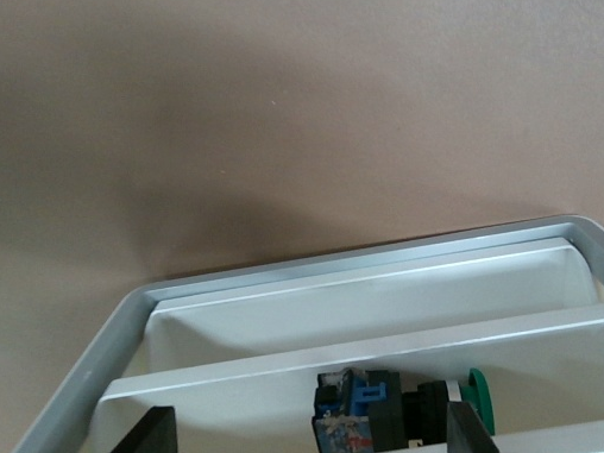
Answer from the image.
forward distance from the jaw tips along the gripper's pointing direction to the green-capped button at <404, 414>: 2.7 cm
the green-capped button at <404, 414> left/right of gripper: Right
